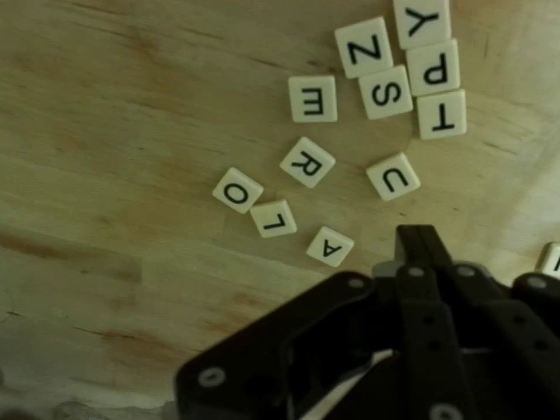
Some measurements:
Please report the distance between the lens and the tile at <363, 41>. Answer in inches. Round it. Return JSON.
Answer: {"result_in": 6}
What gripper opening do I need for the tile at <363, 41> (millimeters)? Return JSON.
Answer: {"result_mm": 19}
